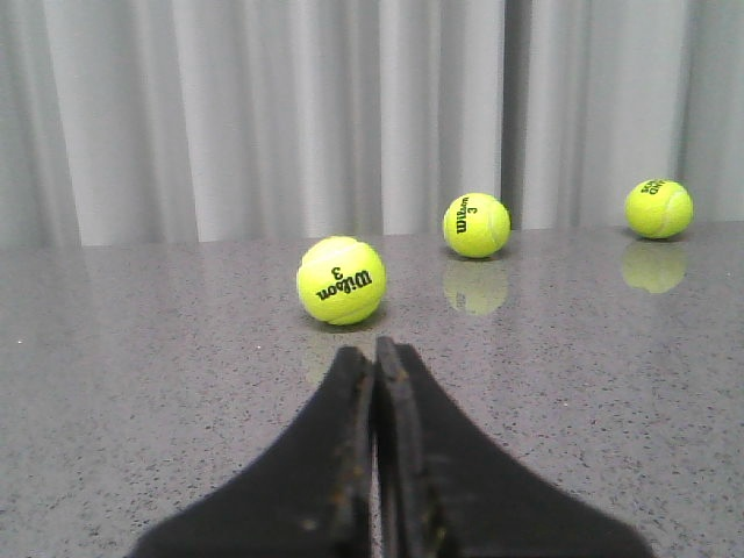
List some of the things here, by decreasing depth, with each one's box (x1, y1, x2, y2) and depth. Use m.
yellow tennis ball: [625, 179, 693, 239], 0.612 m
yellow tennis ball: [442, 193, 510, 258], 0.568 m
yellow tennis ball: [296, 236, 386, 326], 0.412 m

